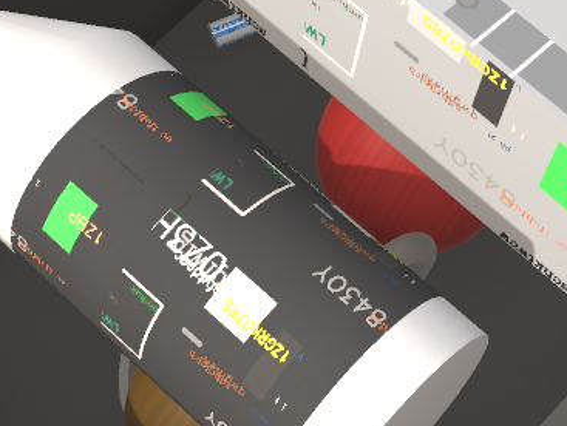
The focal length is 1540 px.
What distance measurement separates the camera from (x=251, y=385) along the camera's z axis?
0.372 metres

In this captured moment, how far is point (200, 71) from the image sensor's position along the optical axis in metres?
0.635

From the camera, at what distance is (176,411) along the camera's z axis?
432 millimetres

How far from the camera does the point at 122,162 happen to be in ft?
1.270

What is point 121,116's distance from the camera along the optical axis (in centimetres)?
39.3
